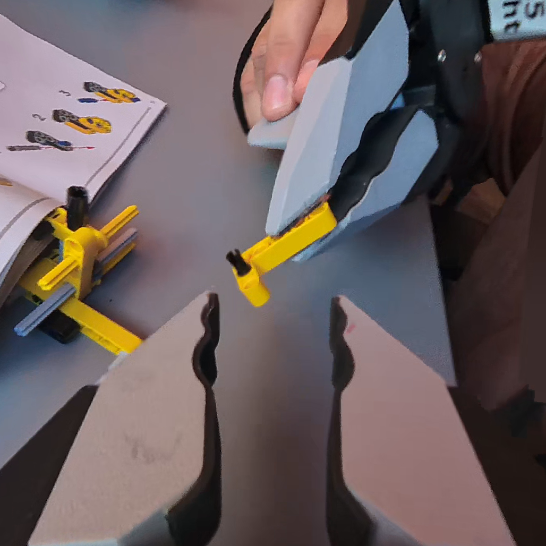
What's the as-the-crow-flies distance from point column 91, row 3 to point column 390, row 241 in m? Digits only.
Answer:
0.265
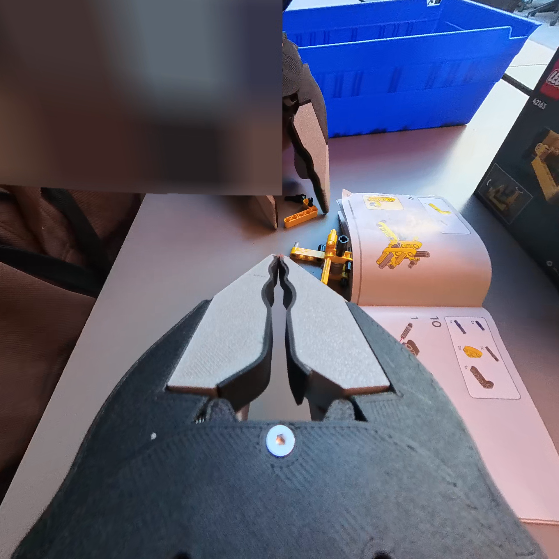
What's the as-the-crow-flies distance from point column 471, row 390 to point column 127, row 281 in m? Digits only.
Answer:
0.281
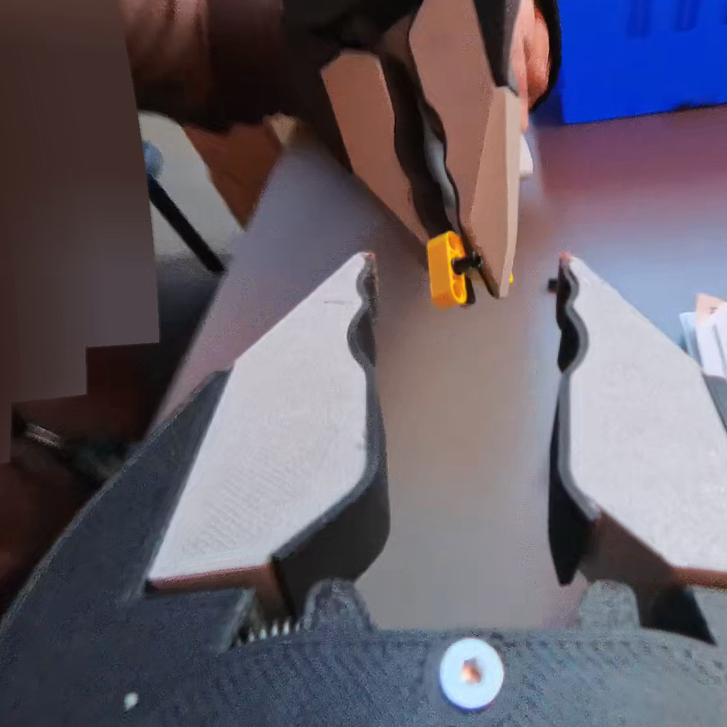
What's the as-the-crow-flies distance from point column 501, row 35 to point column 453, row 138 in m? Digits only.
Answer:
0.032
